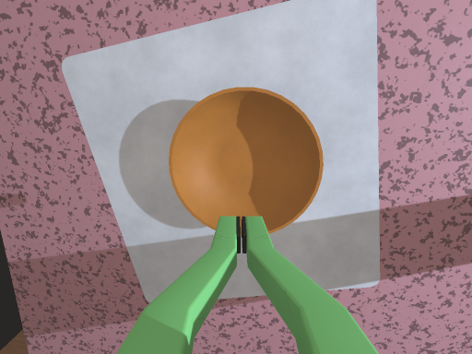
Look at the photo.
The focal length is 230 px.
> is the spot at pixel (223, 347) more right than the gripper fingers
Answer yes or no.
no
> Checking alignment with the spot at pixel (87, 339): does the arm go left or right? Tell me briefly.
The spot at pixel (87, 339)? left.
> Are the gripper fingertips closer than 27 cm to the bowl at (246, 158)? Answer yes or no.
yes
> Compute the distance along the gripper's forward axis from the finger tips to the spot at pixel (87, 339). Tell me briefly.
Close to 15.4 cm.
> What about the spot at pixel (217, 185), within 6.8 cm of the jaw tips? Answer yes or no.
no
